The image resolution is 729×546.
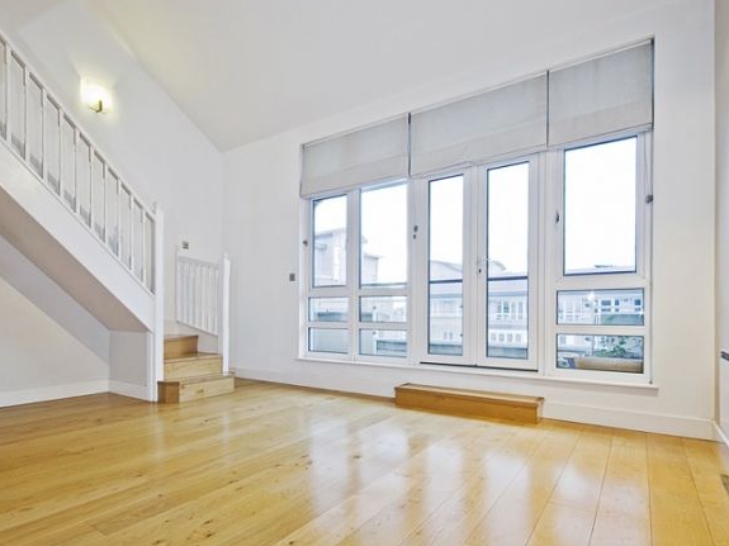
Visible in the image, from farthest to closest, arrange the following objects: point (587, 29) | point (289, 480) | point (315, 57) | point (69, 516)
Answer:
point (315, 57)
point (587, 29)
point (289, 480)
point (69, 516)

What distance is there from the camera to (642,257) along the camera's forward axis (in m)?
3.47

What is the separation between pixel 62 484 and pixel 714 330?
157 inches

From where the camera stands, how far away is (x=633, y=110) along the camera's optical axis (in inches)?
136

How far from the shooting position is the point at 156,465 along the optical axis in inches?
95.7

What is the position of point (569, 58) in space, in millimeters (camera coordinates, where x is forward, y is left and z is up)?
(3725, -1610, 1694)

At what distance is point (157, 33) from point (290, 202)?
227 cm

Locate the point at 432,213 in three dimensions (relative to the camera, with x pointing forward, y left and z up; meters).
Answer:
(4.47, -0.65, 0.58)

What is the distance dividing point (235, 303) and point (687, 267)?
15.0 ft

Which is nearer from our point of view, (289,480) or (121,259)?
(289,480)

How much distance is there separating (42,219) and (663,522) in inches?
166

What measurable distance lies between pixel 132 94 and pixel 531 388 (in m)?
5.18

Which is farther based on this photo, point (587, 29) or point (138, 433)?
point (587, 29)

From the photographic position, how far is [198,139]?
18.6 ft

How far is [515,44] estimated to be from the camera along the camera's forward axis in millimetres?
3896

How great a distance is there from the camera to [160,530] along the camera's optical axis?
1710mm

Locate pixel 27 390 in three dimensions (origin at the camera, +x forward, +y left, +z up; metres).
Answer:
(3.93, 3.11, -1.09)

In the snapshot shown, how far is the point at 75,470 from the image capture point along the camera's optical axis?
232 cm

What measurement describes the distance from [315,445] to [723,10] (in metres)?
3.71

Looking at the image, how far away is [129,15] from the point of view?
4635mm

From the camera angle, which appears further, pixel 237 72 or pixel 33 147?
pixel 237 72

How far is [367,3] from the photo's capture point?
3827 millimetres

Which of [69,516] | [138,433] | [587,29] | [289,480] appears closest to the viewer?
[69,516]
